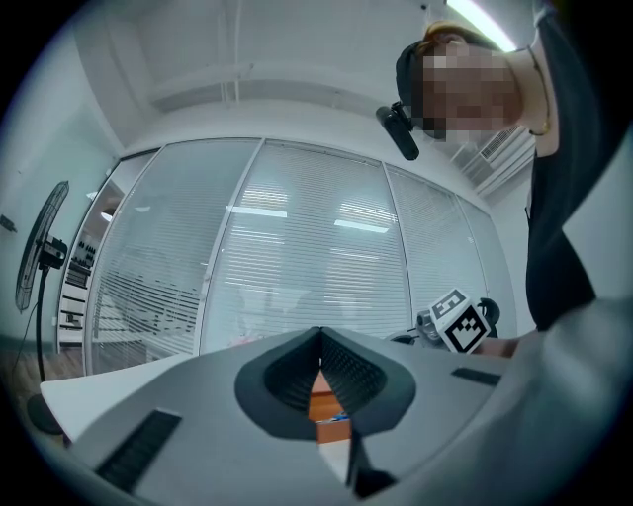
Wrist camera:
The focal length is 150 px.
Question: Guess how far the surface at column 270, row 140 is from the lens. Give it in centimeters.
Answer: 103.0 cm

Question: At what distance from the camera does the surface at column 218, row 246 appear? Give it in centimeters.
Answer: 68.2 cm

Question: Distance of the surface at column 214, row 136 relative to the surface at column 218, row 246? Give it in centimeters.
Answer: 109.1 cm

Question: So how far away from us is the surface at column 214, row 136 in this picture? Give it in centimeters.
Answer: 95.1 cm

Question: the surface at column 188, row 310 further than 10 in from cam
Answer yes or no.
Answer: yes

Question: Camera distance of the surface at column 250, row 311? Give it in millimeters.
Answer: 620 mm

